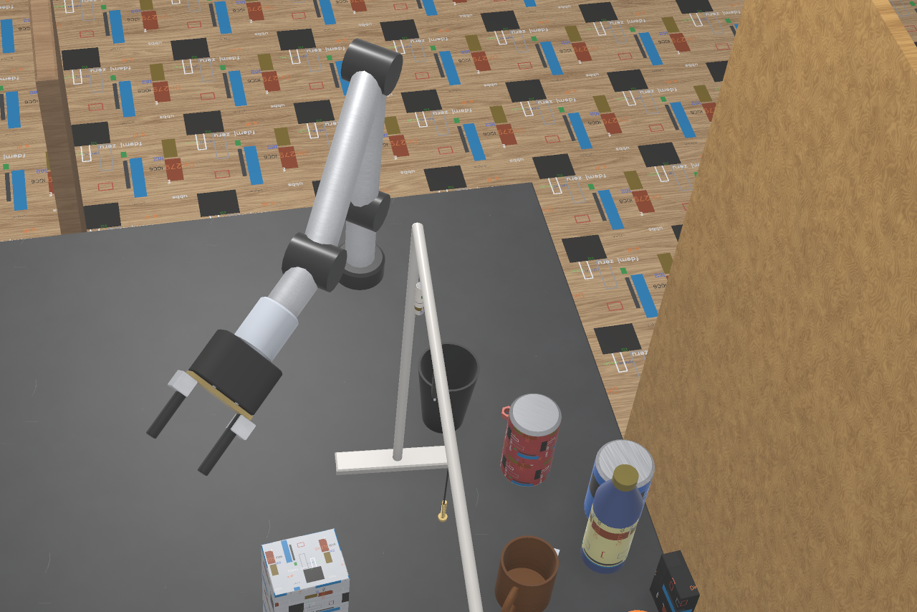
**Question:** quick q: the can at (530, 439) farther from cam than the battery at (418, 301)?
**Answer:** Yes.

**Question:** What's the camera depth reading for the bottle at (612, 522) (feet)?
**Answer:** 6.2 feet.

**Question:** does the camera sit more than 8 feet from the spot at (225, 344)
**Answer:** No.

**Question:** what depth is the spot at (453, 20) at
Answer in feet.
**Answer:** 13.4 feet.

**Question:** What is the depth value of the cup at (458, 380) (feet)?
**Answer:** 6.9 feet.

